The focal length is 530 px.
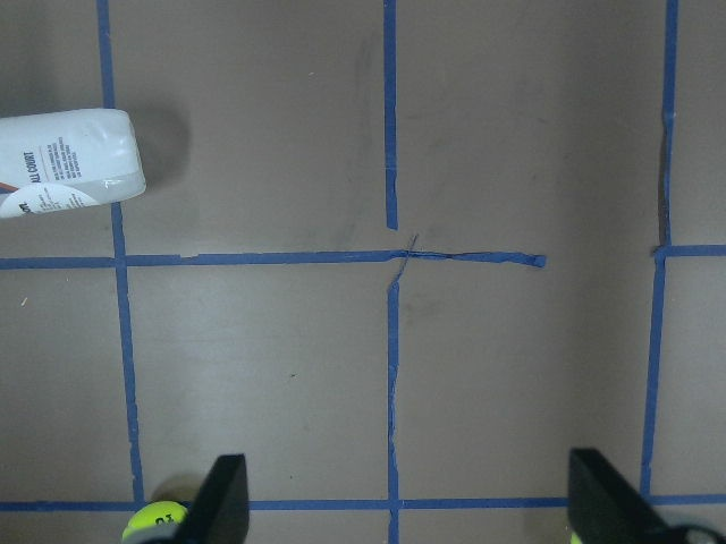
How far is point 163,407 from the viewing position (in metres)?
0.49

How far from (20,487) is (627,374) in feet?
1.89

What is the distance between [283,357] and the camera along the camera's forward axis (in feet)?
1.57

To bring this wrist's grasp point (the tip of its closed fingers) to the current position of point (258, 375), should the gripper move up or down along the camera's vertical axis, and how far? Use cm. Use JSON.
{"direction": "down", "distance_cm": 3.5}

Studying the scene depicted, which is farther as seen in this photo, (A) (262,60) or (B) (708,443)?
(B) (708,443)

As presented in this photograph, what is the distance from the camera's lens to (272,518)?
498mm

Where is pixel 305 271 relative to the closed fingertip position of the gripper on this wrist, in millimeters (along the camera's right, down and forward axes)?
(-65, -60, 309)

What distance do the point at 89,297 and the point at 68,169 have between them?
0.421 ft

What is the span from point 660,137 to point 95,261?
507 millimetres

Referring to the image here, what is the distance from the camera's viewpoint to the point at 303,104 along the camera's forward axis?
45.2cm

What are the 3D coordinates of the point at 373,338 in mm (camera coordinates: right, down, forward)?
(8, 58, 476)

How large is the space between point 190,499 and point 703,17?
62.3 cm

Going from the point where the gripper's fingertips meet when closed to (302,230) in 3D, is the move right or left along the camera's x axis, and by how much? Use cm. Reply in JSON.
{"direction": "left", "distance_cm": 6.7}

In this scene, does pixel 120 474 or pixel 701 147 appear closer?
pixel 701 147

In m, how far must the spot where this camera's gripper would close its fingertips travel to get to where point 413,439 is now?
0.34

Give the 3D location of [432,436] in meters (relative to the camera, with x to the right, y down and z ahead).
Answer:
(0.063, 0.151, 0.487)

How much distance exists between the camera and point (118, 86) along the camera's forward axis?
17.86 inches

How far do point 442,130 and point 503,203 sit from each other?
8.2 centimetres

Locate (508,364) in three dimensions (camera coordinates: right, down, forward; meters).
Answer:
(0.131, 0.082, 0.478)

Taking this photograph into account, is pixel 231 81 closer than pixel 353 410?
Yes

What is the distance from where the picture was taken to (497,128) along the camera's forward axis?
0.45m

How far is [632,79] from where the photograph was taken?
0.45 metres

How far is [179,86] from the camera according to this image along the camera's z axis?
0.45 m

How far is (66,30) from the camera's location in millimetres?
449

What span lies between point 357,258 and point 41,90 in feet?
1.02
